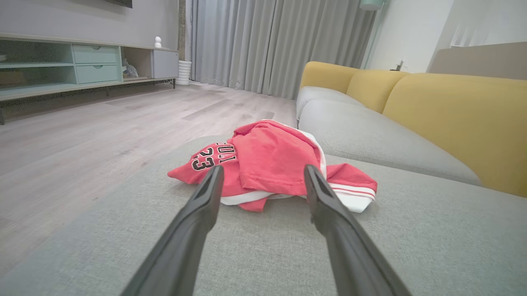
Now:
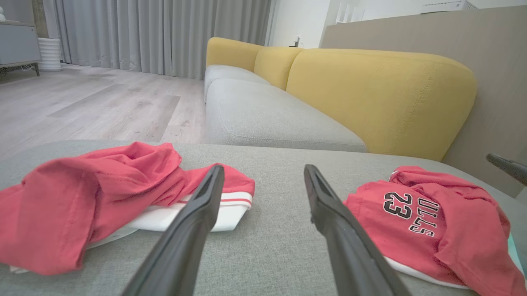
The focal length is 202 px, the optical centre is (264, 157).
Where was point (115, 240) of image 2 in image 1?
[279, 199]
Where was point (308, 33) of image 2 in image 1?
[415, 57]
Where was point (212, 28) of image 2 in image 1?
[310, 53]
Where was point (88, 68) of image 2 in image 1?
[206, 85]
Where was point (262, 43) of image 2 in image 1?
[358, 66]
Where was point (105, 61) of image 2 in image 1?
[218, 80]
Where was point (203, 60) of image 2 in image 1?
[297, 82]
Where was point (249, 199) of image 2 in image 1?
[373, 194]
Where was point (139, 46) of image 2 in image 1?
[246, 69]
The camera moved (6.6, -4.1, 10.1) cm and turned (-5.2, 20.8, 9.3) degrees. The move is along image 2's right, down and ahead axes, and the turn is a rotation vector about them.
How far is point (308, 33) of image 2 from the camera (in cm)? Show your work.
Match in image 1: (415, 57)
Lens distortion: small
Without the rotation = (415, 57) rotated by (5.2, -20.8, -9.3) degrees = (310, 36)
Shift in y = 36 − 33 = 3 px, too small to triangulate
Depth ≈ 196.5 cm
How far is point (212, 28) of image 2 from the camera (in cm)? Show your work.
Match in image 1: (310, 53)
Lens distortion: small
Without the rotation = (310, 53) rotated by (5.2, -20.8, -9.3) degrees = (216, 28)
Shift in x = 216 − 212 = 4 px, too small to triangulate
Depth ≈ 311.6 cm
